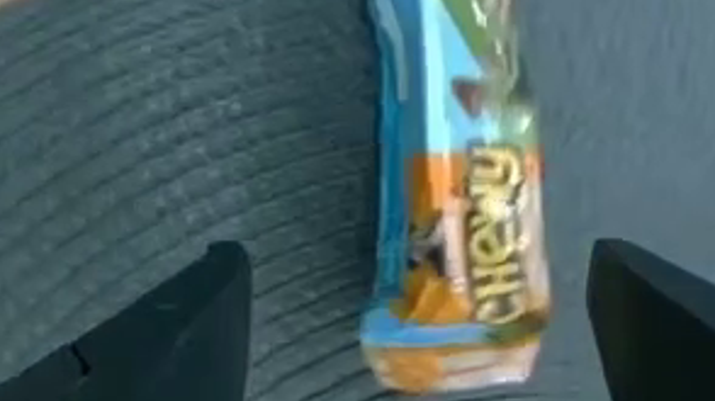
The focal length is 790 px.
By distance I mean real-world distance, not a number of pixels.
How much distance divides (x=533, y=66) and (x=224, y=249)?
3.48 inches

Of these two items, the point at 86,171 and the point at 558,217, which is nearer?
the point at 86,171

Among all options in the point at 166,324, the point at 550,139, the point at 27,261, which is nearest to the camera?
the point at 166,324

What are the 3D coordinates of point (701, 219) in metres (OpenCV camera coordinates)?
(0.076, 0.004, 0.174)

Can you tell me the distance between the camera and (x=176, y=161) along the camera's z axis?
0.148 metres

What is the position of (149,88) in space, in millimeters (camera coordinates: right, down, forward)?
(-39, -21, 148)

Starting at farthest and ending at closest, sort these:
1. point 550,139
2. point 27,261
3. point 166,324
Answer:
1. point 550,139
2. point 27,261
3. point 166,324

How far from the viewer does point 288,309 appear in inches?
6.02

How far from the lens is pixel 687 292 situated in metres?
0.087

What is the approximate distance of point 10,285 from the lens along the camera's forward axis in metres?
0.142

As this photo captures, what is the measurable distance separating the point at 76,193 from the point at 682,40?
0.432 ft

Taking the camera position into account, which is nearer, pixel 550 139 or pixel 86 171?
pixel 86 171

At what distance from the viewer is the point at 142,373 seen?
2.74 inches

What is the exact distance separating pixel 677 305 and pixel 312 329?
83 millimetres

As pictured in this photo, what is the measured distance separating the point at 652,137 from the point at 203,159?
0.316 ft

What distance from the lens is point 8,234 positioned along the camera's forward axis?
142mm

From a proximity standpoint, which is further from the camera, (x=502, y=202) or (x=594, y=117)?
(x=594, y=117)

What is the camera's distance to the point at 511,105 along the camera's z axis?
145 millimetres

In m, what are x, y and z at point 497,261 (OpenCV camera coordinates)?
(0.025, 0.011, 0.143)

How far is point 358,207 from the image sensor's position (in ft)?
0.512

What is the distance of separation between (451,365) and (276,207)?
44 millimetres

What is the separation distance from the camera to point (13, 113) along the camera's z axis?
0.467 ft
